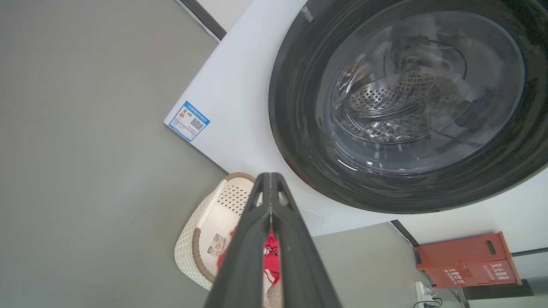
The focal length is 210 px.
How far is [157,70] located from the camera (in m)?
0.604

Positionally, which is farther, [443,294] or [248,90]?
[443,294]

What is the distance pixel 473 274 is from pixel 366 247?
0.746 meters

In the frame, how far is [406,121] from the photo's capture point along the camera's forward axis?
39.9 cm

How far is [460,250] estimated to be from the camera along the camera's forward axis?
1.140 metres

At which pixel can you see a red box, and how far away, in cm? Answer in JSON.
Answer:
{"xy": [466, 260], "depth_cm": 107.9}

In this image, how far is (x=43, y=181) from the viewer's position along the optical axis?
1.114ft

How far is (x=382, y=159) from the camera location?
44.3cm

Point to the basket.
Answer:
(201, 239)

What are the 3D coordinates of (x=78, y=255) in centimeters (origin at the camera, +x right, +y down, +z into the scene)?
(-32.9, 18.3, 33.2)

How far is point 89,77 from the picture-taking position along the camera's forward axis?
46.5cm

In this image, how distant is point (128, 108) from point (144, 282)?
0.388 metres

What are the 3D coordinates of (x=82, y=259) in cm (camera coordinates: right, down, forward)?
(-32.4, 19.1, 33.4)

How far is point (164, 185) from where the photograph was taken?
0.480 m

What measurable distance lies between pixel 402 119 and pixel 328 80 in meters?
0.172

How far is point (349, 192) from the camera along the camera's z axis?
473 mm

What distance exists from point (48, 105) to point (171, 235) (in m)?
0.363

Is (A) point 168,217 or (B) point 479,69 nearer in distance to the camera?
(B) point 479,69

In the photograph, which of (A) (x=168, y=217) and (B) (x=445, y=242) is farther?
(B) (x=445, y=242)
